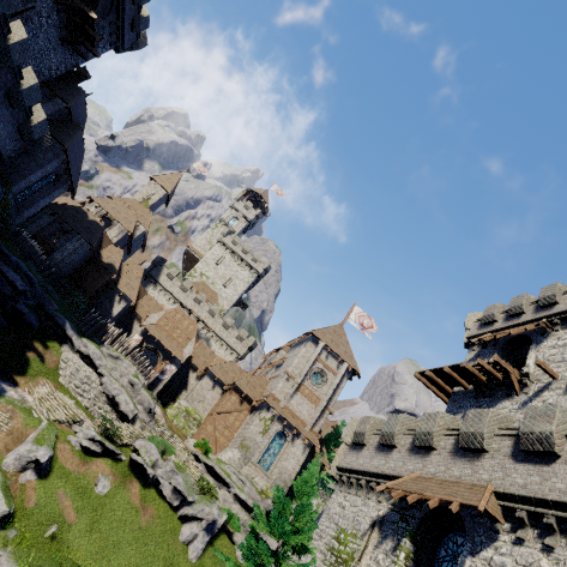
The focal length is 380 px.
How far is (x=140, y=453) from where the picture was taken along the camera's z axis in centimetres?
2697

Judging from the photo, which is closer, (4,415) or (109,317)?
(4,415)

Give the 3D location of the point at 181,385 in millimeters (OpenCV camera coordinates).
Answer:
(-12201, 11689, 45382)

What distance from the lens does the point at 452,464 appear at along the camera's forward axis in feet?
61.5

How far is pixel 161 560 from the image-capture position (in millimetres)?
23845

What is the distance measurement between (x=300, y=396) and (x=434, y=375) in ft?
44.6

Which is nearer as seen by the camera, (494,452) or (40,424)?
(494,452)

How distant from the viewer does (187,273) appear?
6807 cm

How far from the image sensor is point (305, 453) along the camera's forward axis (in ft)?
129

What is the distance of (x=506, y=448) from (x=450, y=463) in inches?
110

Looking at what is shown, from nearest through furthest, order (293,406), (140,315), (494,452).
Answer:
(494,452)
(293,406)
(140,315)

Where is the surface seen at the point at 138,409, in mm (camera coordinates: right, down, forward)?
(-12539, 10551, 32869)

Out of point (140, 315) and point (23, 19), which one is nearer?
point (23, 19)

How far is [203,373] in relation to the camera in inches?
1773

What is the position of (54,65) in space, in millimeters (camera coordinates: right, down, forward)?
(-18742, -17798, 27883)

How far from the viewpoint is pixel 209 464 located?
3473 centimetres

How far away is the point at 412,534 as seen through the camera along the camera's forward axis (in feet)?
60.4

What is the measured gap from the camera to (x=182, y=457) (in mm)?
34400

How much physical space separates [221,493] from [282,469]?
6.50 meters

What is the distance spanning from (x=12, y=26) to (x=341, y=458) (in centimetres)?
3170

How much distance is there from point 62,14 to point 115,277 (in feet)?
80.8

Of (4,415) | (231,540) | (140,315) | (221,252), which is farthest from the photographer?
(221,252)

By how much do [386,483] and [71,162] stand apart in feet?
102
